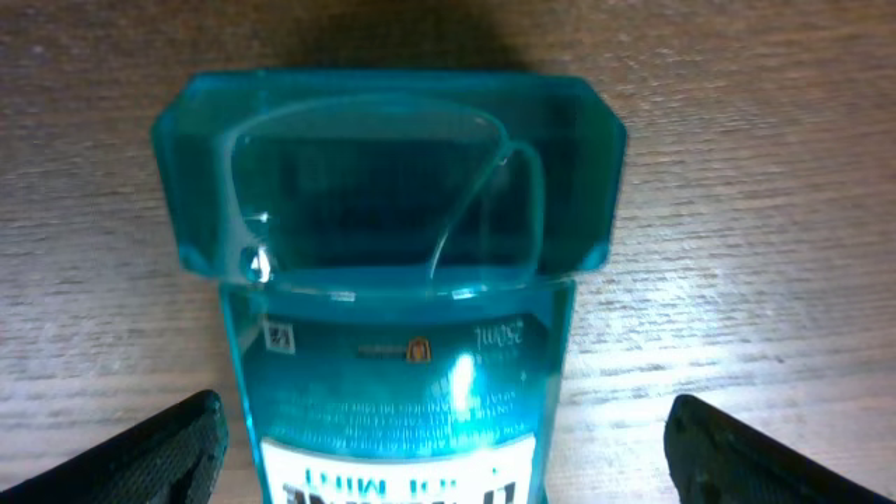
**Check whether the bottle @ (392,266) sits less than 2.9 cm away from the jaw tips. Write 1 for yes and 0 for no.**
0

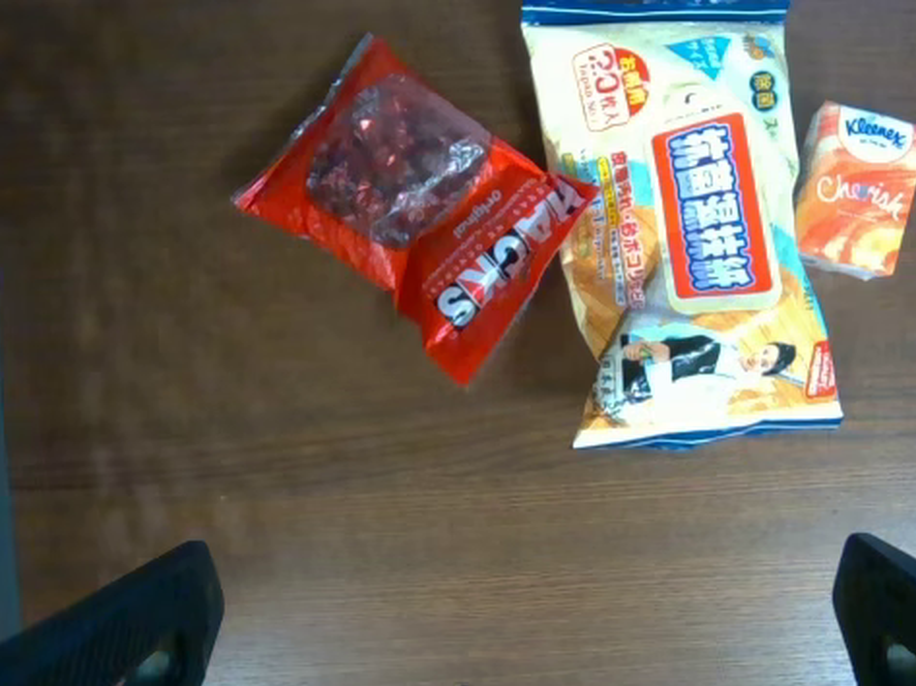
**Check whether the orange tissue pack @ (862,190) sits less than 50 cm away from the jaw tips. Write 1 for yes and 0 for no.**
1

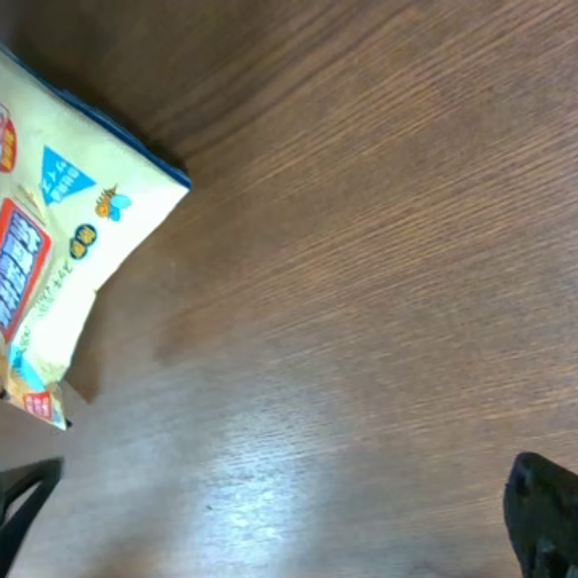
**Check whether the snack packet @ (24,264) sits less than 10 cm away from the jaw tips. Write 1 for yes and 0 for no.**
0

